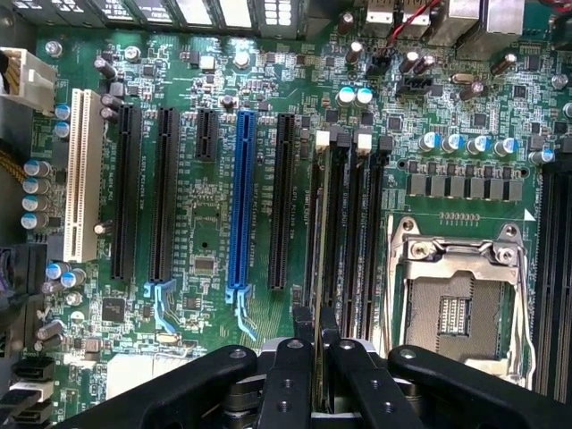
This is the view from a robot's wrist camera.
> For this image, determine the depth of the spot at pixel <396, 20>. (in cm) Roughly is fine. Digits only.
17
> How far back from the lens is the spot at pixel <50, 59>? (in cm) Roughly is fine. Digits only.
18
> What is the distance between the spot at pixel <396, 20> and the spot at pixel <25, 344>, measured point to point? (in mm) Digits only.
247
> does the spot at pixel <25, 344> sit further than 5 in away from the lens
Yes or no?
Yes
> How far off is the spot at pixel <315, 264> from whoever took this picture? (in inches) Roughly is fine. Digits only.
7
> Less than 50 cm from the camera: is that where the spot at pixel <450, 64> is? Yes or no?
Yes
